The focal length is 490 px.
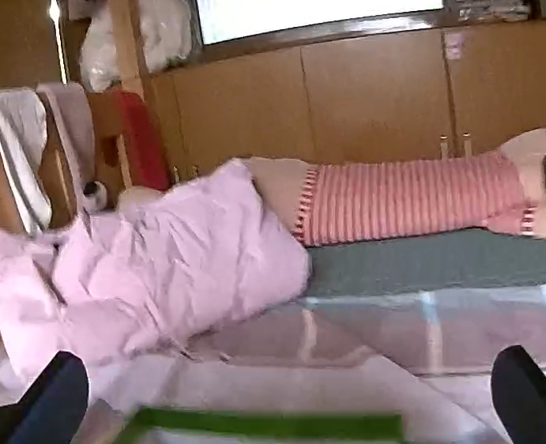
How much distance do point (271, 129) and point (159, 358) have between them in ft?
2.592

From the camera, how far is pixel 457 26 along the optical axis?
3.772 feet

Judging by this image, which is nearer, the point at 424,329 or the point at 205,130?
the point at 424,329

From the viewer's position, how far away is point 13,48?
223.4 cm

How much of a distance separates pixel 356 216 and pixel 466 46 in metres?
0.551

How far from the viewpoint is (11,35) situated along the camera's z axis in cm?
220.9

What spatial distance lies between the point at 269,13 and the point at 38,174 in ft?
2.616

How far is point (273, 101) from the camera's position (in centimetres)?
130.1

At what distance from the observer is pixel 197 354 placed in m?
0.707

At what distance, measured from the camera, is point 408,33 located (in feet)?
3.842

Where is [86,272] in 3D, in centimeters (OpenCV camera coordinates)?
(-31.2, 8.5, 77.1)

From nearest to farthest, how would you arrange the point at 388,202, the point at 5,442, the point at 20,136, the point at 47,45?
the point at 5,442
the point at 20,136
the point at 388,202
the point at 47,45

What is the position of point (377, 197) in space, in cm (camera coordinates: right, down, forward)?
(23.2, -5.6, 107.1)

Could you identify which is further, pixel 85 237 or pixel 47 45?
pixel 47 45

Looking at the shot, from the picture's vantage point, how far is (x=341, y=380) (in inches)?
23.11

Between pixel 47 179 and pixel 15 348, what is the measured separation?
1.282ft

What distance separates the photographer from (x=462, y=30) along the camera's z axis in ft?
3.716

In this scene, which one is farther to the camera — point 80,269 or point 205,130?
point 205,130

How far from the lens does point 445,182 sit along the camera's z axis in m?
1.038

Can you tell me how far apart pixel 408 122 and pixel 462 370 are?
2.714 ft

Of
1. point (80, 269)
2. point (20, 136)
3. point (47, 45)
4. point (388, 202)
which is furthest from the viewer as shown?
point (47, 45)

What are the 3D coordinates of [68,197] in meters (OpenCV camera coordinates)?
(-0.446, -0.053, 0.996)

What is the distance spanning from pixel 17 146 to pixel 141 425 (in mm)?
615
